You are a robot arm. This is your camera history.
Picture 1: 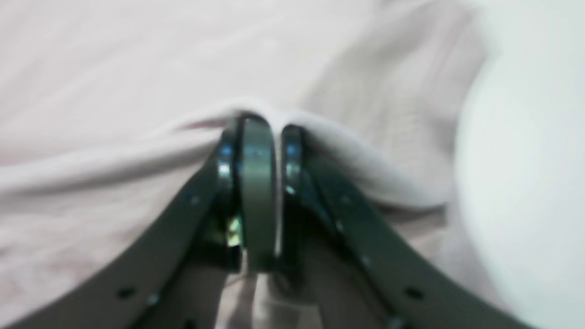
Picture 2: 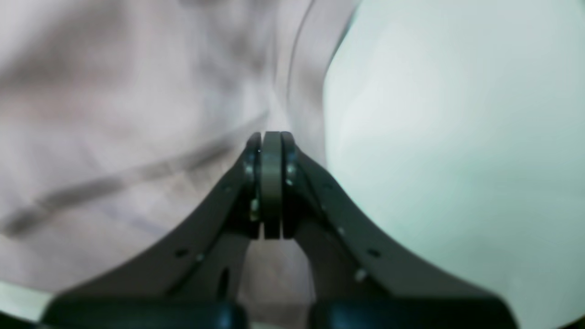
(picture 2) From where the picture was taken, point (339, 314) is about 0.038 metres away.
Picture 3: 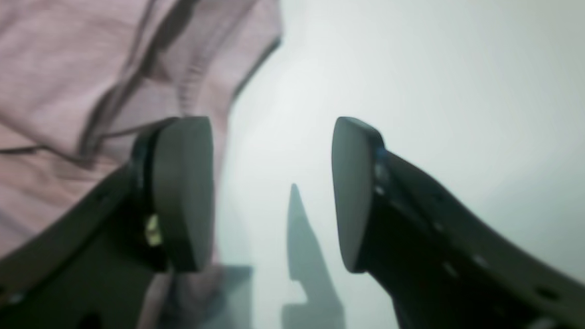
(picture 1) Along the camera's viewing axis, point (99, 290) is 0.059 metres out.
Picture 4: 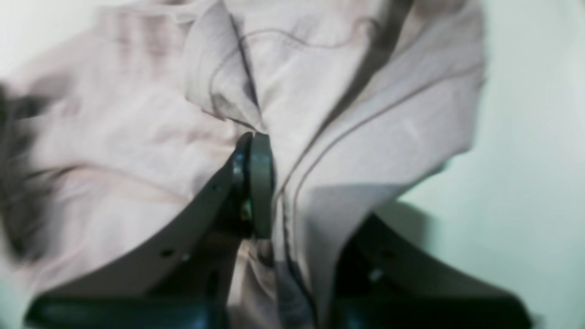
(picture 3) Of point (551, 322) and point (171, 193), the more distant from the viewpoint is point (171, 193).
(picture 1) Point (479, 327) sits 0.052 metres from the camera.
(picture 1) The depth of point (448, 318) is 0.054 metres.
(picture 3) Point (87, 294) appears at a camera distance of 0.066 metres.
